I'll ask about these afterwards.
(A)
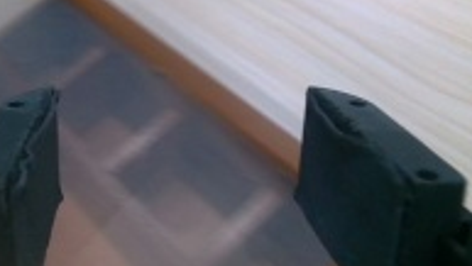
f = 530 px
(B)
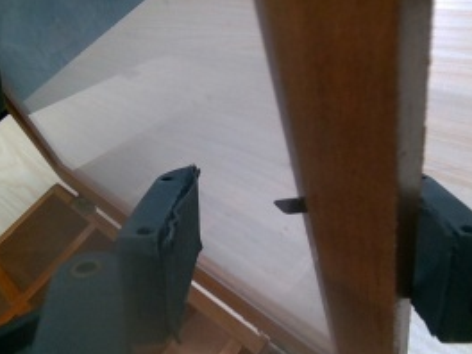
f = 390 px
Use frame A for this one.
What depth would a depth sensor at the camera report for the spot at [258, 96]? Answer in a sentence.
It's 32.6 centimetres away.
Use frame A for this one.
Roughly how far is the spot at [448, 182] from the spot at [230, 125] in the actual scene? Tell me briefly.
Straight line: 21.4 centimetres.
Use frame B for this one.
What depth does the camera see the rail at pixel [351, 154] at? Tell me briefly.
Maybe 4.9 centimetres.
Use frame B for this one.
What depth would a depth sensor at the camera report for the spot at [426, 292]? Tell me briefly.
7.6 centimetres.
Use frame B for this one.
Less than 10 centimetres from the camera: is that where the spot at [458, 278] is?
Yep
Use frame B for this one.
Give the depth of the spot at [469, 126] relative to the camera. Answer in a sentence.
It's roughly 25.2 centimetres from the lens.
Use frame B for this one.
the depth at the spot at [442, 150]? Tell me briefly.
24.7 centimetres or so.
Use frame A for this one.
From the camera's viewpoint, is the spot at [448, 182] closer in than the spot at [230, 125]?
Yep
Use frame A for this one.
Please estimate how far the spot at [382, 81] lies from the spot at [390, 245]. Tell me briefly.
roughly 25.3 centimetres
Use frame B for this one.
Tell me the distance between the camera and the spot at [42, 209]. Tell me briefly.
Maybe 28.4 centimetres.
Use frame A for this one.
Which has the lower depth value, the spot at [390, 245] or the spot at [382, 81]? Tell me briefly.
the spot at [390, 245]
